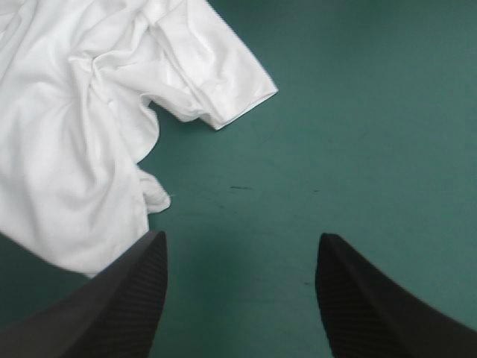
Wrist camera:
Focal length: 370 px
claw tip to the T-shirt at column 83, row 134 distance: 24.7 centimeters
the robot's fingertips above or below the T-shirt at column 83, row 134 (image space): below
